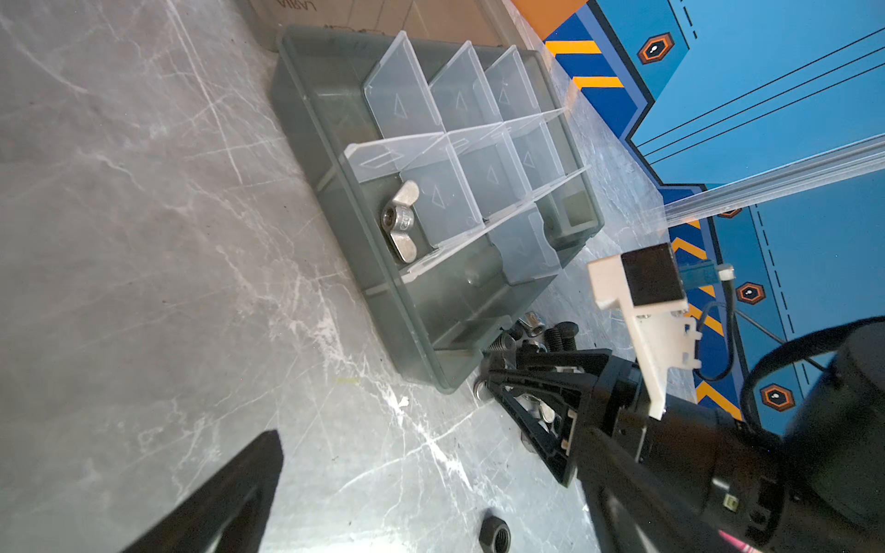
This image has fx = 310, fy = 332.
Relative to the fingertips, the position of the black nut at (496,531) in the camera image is lower.
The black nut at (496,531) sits 0.182 meters from the gripper's fingertips.
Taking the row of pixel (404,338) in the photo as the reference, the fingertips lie below it.
